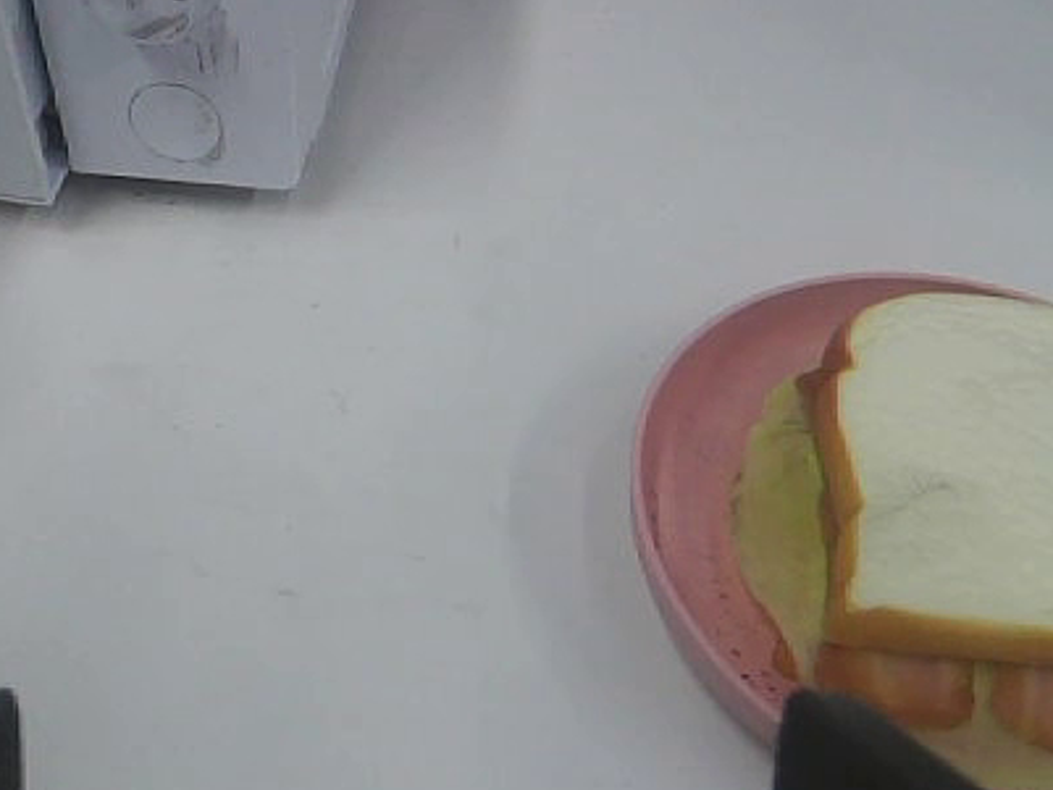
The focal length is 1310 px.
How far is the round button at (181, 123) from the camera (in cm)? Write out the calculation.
Physical size ≈ 3.5 cm
Endpoints: (129, 123), (219, 123)
Size in pixels = 219 - 129 = 90 px
Depth = focal length * physical size / size in pixels = 1310 * 3.5 / 90 = 50.9 cm
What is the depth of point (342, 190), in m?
0.551
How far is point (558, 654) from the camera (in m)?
0.410
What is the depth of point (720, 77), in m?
0.608
